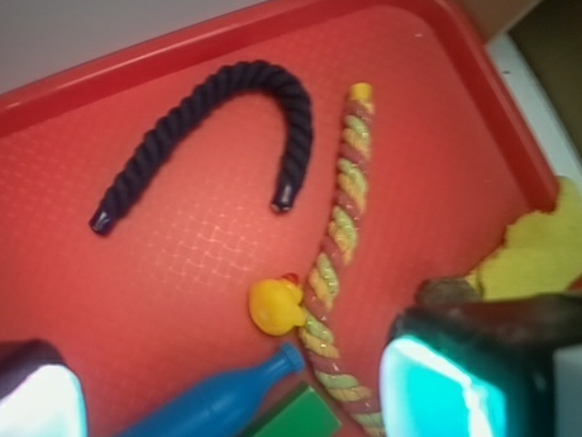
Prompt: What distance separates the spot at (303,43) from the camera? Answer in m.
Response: approx. 0.287 metres

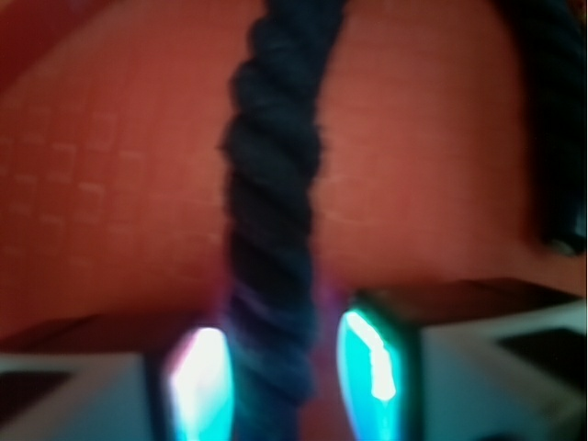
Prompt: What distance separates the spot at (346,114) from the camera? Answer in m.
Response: approx. 0.069 metres

